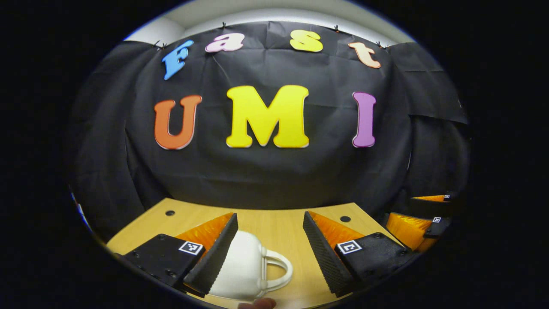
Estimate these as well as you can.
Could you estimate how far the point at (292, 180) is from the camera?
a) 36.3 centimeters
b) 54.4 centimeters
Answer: b)
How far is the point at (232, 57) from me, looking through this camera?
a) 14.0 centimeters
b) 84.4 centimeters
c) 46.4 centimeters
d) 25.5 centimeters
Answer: c)
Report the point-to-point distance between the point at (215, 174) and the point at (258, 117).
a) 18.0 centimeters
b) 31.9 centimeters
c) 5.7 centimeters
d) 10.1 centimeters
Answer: b)
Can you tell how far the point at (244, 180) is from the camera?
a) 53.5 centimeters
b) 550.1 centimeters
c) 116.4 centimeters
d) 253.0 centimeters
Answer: a)
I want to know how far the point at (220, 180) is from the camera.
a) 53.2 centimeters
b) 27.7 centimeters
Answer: a)
